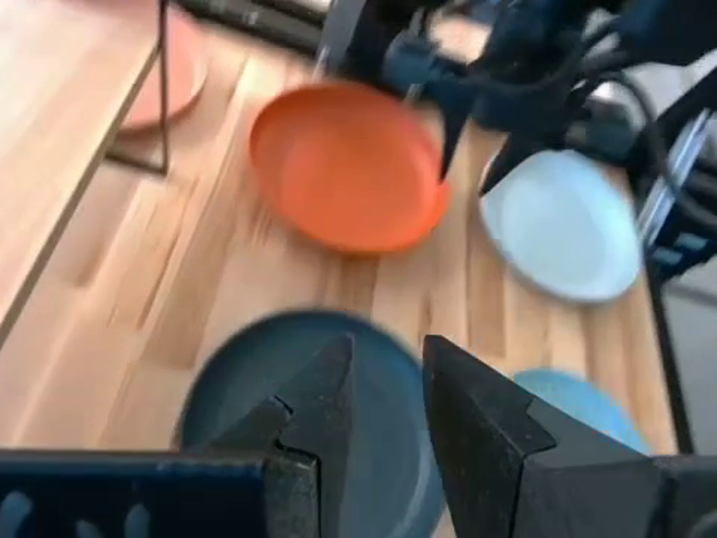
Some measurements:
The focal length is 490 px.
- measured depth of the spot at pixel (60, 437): 12 inches
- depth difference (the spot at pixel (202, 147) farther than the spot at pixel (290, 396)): 15 inches
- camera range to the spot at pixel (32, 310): 14 inches
